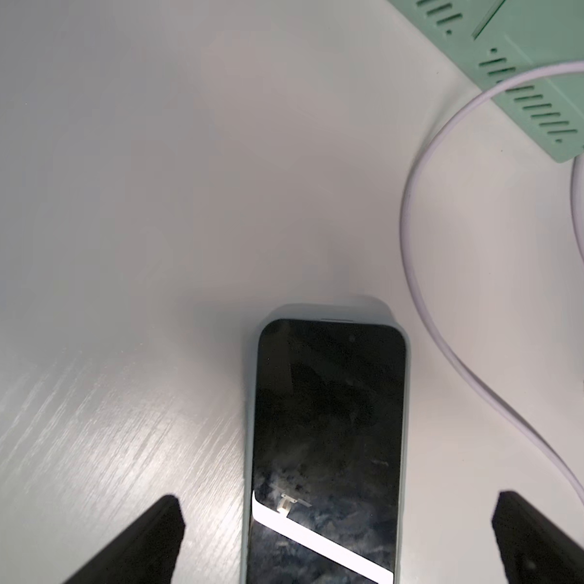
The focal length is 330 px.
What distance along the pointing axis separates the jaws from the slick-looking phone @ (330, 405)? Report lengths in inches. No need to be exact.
2 inches
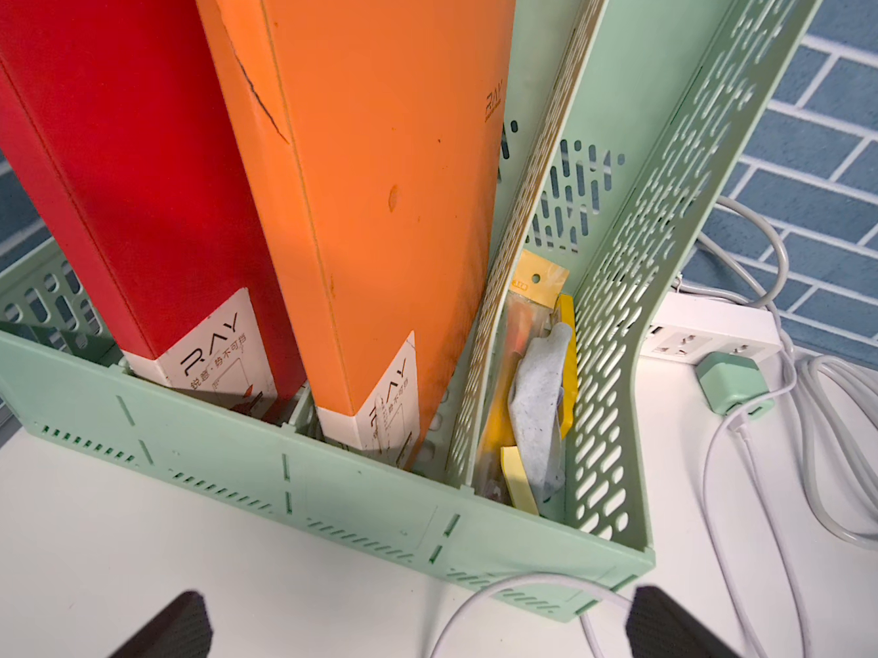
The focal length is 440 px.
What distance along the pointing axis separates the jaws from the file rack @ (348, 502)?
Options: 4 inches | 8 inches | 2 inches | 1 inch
4 inches
